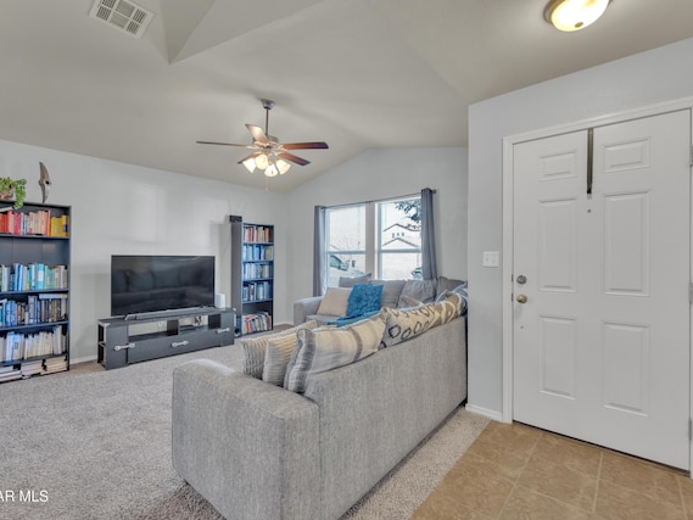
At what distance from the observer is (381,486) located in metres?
1.75

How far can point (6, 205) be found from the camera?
349 cm

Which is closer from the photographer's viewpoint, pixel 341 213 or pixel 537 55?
pixel 537 55

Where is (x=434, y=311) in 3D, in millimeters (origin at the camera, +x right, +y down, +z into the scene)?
(618, 358, 2321)

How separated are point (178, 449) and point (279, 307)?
14.1ft

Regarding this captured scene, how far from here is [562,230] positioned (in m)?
2.22

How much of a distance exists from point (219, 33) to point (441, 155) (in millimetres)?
2909

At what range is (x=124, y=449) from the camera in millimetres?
2117

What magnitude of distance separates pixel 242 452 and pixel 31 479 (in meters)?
1.45

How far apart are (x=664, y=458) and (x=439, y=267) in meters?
2.74

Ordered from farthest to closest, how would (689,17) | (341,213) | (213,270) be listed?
(341,213) > (213,270) > (689,17)

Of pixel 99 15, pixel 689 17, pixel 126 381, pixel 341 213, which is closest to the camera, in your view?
pixel 689 17

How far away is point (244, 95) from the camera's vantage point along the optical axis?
125 inches

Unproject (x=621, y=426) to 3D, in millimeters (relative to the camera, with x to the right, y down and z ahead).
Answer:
(1695, 1026, 2012)

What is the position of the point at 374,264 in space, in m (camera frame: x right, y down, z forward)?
(0.43, 0.07, 5.07)

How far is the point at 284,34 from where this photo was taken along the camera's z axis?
220 cm

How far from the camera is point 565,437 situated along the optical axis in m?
2.20

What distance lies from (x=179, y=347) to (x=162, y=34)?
335 centimetres

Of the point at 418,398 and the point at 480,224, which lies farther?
the point at 480,224

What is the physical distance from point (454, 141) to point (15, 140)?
4760 mm

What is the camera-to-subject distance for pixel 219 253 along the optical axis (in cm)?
525

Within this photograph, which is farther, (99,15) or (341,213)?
(341,213)

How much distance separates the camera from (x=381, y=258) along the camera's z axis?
5.05 metres
